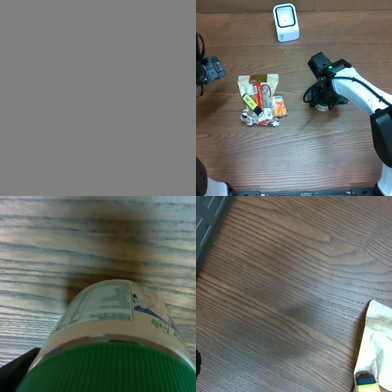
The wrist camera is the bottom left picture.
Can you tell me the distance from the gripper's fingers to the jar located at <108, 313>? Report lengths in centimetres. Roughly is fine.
The jar located at <108, 313> is 4 cm away.
